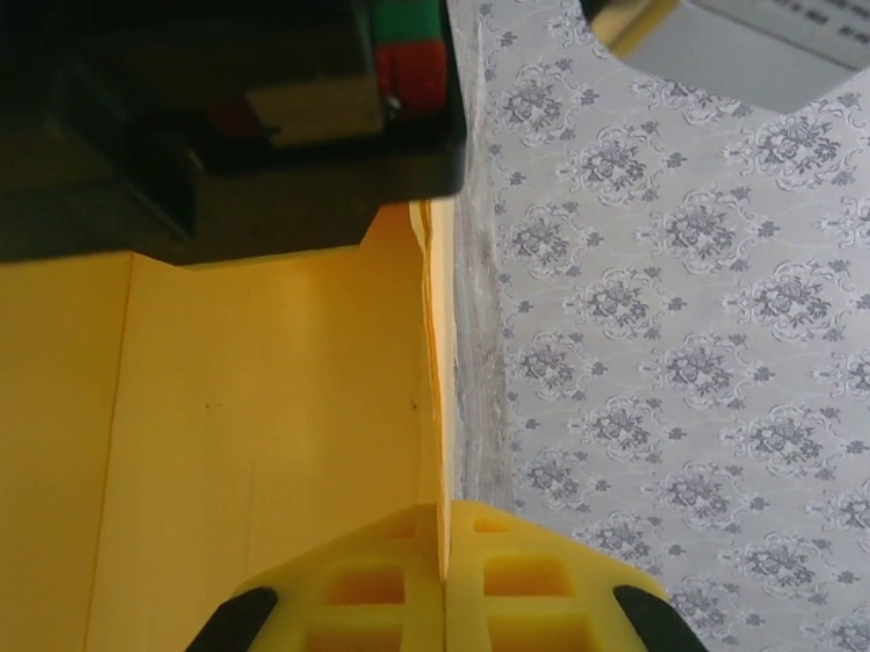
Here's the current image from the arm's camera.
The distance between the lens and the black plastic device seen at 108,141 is 1.3 in.
